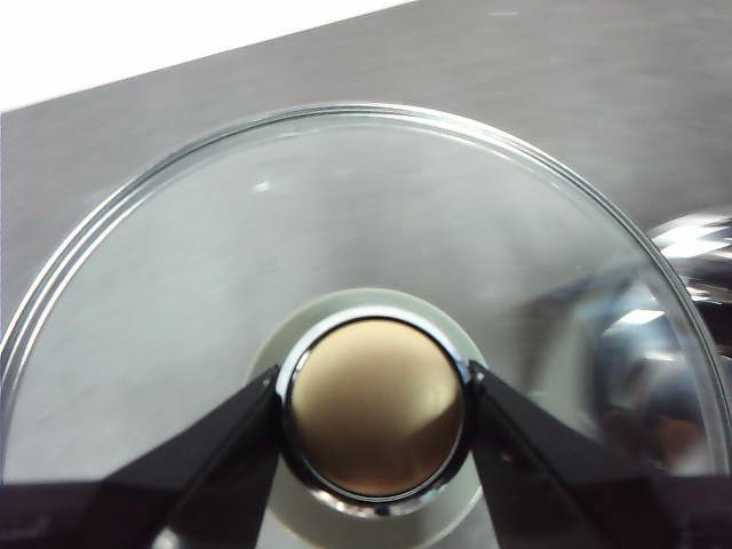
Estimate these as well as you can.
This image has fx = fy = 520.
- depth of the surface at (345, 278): 48 cm
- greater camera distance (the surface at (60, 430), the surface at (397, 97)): the surface at (397, 97)
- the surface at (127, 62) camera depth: 58 cm
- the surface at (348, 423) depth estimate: 11 cm
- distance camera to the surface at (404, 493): 11 cm
